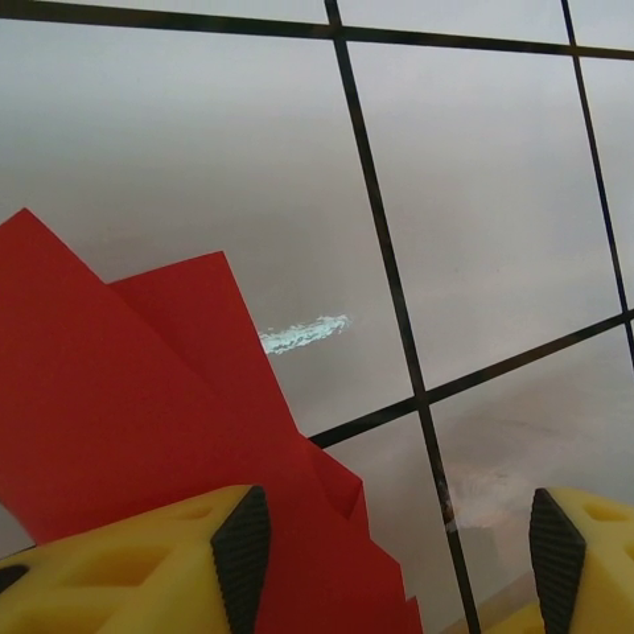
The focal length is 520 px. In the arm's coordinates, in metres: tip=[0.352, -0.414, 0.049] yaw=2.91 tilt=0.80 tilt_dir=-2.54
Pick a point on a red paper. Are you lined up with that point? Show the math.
Red paper: at (131, 408)
Spot straight below the gripper: (315, 478)
Offset right in the picture ≈ -0.040 m
Offset up in the picture ≈ 0.017 m
Picture right, in the arm's axes = (cos(yaw), sin(yaw)) = (cos(2.91), sin(2.91)) = (-0.973, 0.230)
Picture up, in the arm's axes = (-sin(yaw), cos(yaw)) = (-0.230, -0.973)
Move = offset right · picture right + offset up · picture up = -0.040 · (-0.973, 0.230) + 0.017 · (-0.230, -0.973) = (0.035, -0.026) m
Goal = tip + move = (0.352, -0.414) + (0.035, -0.026) = (0.387, -0.440) m
Distance to move = √(0.035² + (-0.026)²) = 0.044 m
Lined up (within 0.02 m)? 0.044 ≥ 0.02, so no
